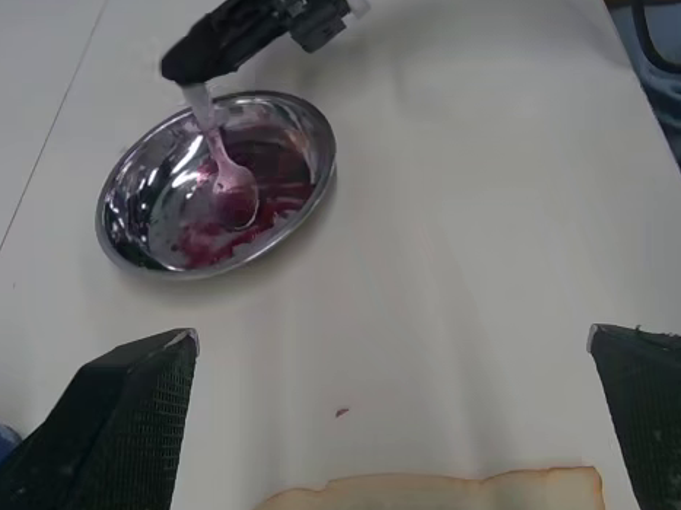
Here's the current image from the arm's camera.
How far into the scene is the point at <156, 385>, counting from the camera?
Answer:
3.2 inches.
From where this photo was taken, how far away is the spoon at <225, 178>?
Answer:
13.5 inches.
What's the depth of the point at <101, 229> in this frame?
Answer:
12.4 inches.
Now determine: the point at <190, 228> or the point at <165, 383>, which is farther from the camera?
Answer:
The point at <190, 228>.
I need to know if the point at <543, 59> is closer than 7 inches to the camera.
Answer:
No.
